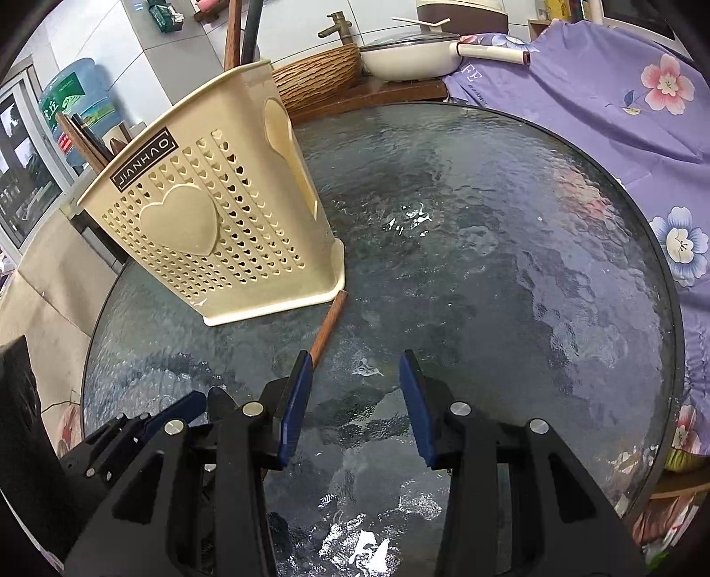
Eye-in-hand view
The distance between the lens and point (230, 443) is 2.4 inches.
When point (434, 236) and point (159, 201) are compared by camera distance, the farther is point (434, 236).
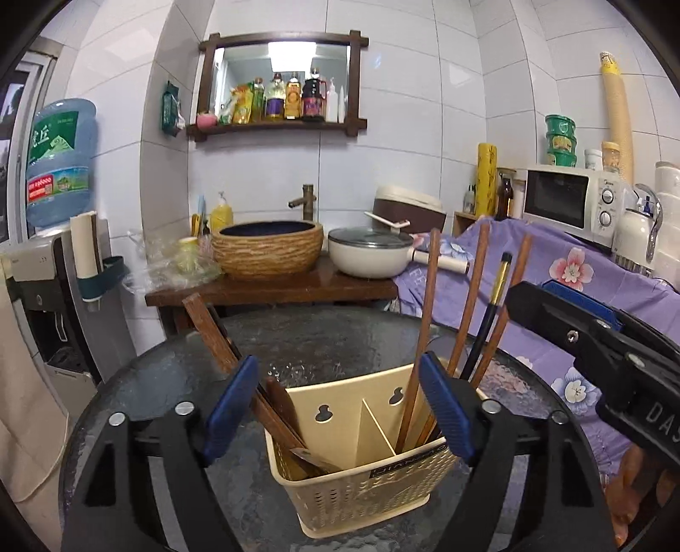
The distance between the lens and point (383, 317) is 23.2 inches.
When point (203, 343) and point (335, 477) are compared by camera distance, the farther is point (203, 343).
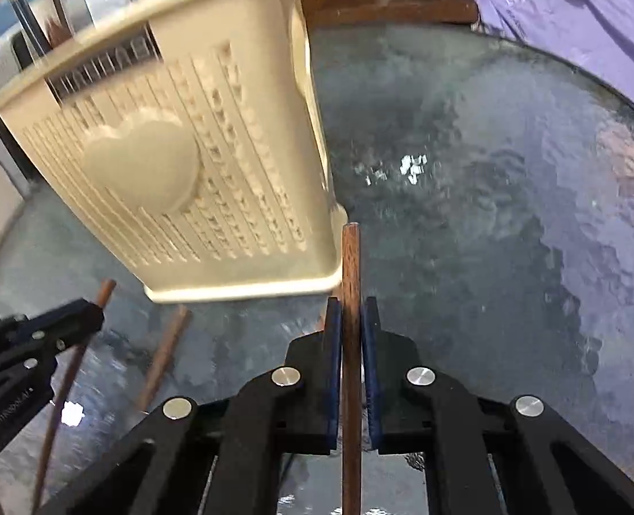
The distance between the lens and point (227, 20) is 3.1 inches.
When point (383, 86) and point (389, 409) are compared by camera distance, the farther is point (383, 86).
